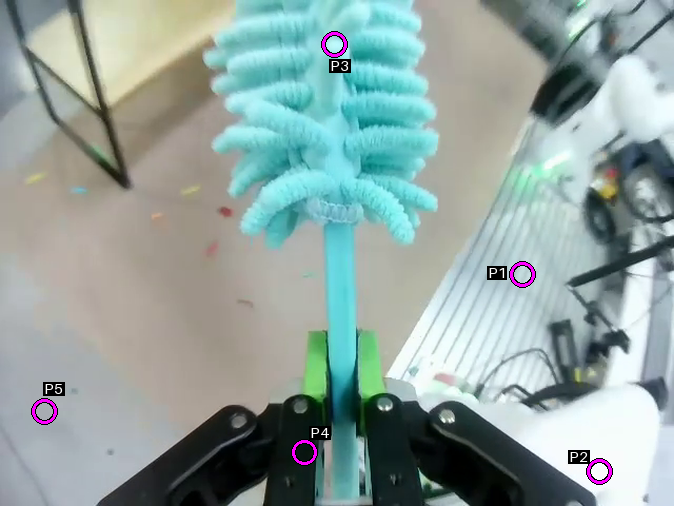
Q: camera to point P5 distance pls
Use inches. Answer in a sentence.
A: The z-distance from the camera to point P5 is 18.2 inches.
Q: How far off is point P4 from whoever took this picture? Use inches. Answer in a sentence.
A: Looking through the camera, point P4 is about 3.4 inches away.
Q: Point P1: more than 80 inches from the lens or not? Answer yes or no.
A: No
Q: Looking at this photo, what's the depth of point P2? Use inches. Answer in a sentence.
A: Point P2 appears at a camera distance of 10.5 inches.
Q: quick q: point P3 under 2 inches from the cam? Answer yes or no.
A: No
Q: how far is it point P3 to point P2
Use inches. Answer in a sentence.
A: The vector from point P3 to point P2 has a length of 15.9 inches.
